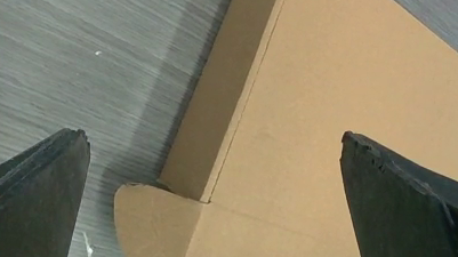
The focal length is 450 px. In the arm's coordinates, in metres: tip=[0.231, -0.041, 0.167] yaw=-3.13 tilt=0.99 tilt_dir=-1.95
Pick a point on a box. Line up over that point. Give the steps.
Box: at (318, 57)
Going straight down, the gripper lands at: (91, 118)
Offset right in the image ≈ 0.130 m
Offset up in the image ≈ 0.040 m
Image right, in the arm's axes = (cos(yaw), sin(yaw)) = (cos(-3.13), sin(-3.13)) = (-1.000, -0.012)
Image up, in the arm's axes = (-sin(yaw), cos(yaw)) = (0.012, -1.000)
Move = offset right * image right + offset up * image up = 0.130 * (-1.000, -0.012) + 0.040 * (0.012, -1.000) = (-0.130, -0.042) m
New position = tip + move = (0.231, -0.041) + (-0.130, -0.042) = (0.101, -0.083) m
Length of the move = sqrt((-0.130)^2 + (-0.042)^2) = 0.137 m
Already lined up (within 0.02 m)? 0.137 >= 0.02, so no
